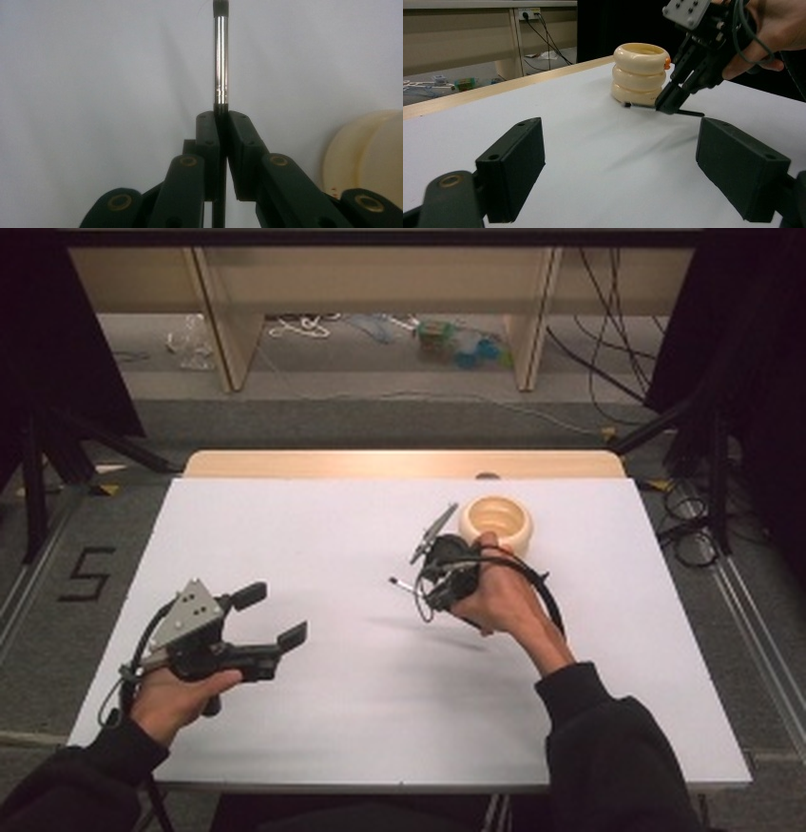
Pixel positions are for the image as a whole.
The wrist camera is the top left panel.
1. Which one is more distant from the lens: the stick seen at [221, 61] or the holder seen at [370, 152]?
holder
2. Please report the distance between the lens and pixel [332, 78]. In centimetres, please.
17.4
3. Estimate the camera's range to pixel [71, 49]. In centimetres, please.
15.7
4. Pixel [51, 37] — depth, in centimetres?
15.7
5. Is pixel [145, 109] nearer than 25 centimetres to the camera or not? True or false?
True.
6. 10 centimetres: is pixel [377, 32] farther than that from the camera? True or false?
True.
